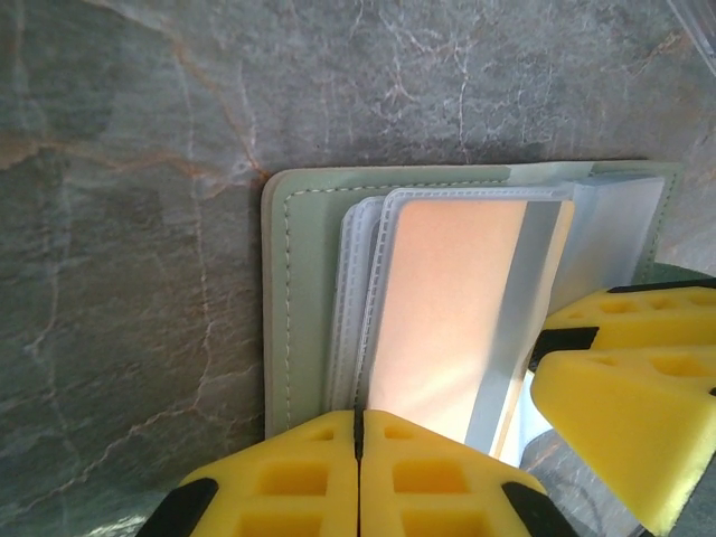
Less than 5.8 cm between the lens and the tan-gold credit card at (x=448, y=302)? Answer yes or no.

No.

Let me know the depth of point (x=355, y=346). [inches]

3.5 in.

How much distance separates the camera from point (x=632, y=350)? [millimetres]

108 mm.

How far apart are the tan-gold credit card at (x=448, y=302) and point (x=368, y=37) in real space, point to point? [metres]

0.056 m.

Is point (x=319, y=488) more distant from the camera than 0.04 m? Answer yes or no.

Yes.

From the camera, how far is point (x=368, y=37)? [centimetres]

7.3 cm.

